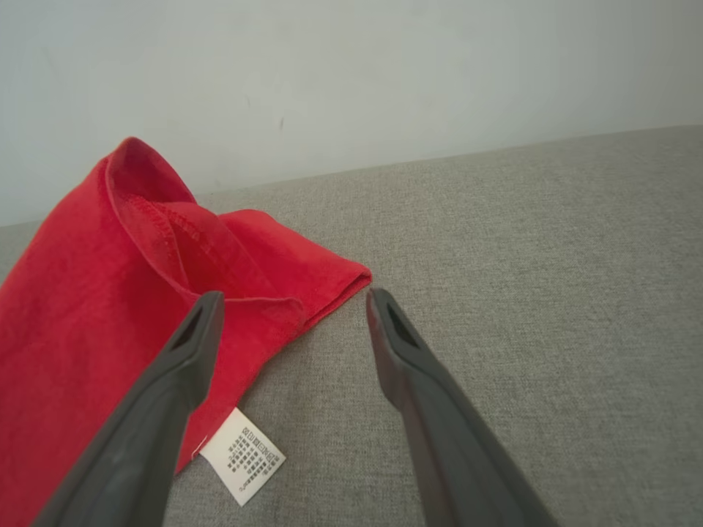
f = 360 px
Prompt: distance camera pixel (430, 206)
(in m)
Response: Somewhere near 0.249 meters.

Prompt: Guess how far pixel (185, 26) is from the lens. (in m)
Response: Around 0.353 meters.

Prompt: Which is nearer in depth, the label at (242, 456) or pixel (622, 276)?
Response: The label at (242, 456) is closer to the camera.

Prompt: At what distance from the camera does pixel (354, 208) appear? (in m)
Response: Looks like 0.257 meters.

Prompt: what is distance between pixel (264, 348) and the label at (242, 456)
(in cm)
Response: Approximately 4.5 centimeters.

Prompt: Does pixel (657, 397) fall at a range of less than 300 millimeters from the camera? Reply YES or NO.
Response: YES.

